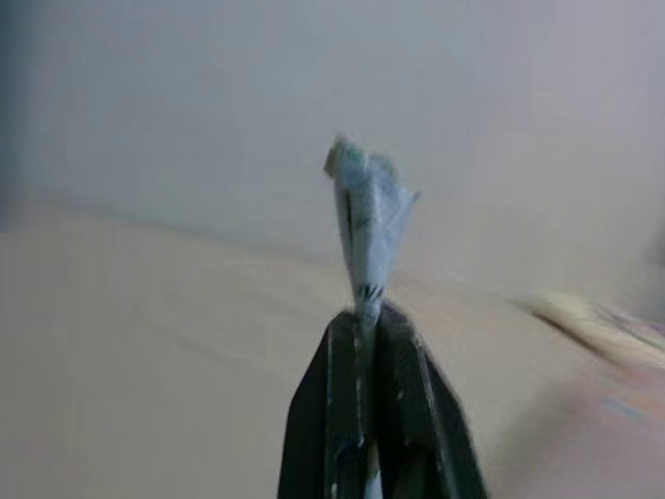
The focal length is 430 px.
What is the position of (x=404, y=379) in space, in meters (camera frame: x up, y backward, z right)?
(-0.023, -0.076, 0.012)

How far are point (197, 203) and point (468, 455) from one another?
0.789 metres

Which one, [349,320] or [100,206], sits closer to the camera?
[349,320]

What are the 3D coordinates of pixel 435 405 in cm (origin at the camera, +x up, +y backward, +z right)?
(-2.7, -7.2, 1.7)

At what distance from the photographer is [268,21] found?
760mm

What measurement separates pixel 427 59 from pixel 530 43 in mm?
228

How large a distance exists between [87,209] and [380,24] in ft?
2.106

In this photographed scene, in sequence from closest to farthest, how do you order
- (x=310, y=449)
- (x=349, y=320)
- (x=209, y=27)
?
(x=310, y=449), (x=349, y=320), (x=209, y=27)

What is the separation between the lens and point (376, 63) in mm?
806

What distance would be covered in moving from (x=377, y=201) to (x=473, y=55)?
862 millimetres

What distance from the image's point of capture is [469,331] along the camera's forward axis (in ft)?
2.884

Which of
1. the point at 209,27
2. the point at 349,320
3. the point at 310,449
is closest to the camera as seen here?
the point at 310,449

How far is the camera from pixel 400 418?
0.232 ft

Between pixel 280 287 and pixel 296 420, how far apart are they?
732 mm

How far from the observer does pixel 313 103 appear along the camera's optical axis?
2.621 feet

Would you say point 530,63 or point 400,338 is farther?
point 530,63

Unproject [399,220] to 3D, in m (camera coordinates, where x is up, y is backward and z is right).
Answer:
(0.008, -0.115, 0.017)

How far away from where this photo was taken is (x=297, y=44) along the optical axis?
0.772 metres

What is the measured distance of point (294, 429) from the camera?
0.070 metres

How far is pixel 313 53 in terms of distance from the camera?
0.780m

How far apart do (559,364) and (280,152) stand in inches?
28.23

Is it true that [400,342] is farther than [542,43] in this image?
No

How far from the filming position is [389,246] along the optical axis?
108 mm
